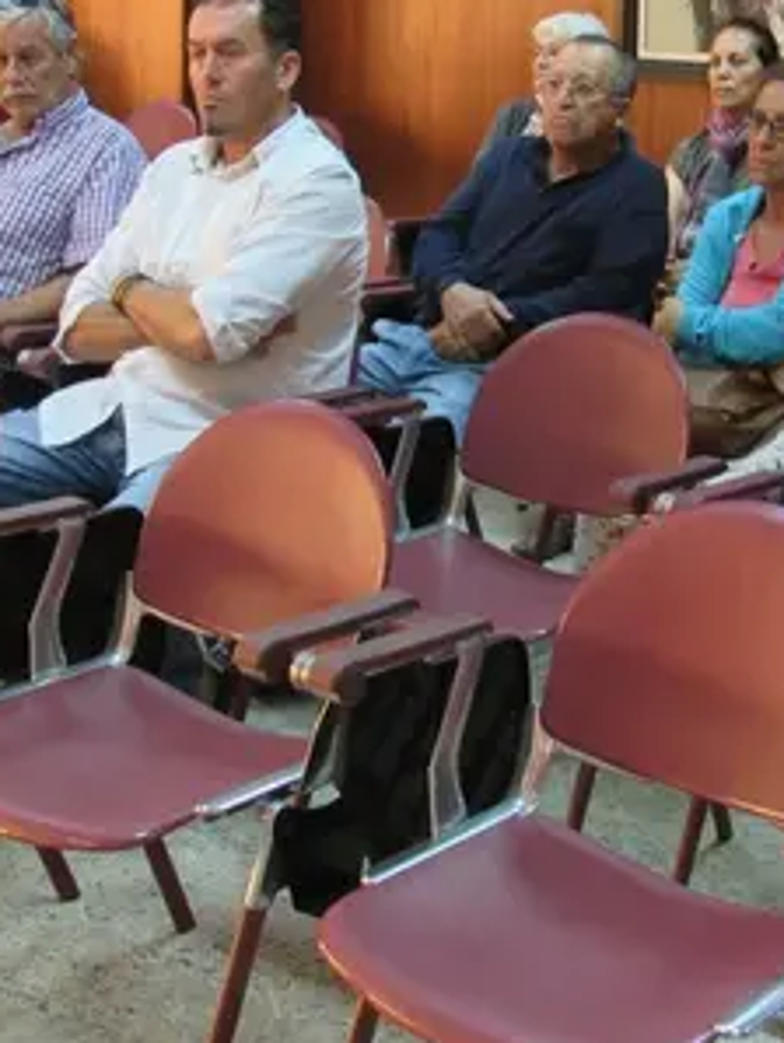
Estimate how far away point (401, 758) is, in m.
2.15
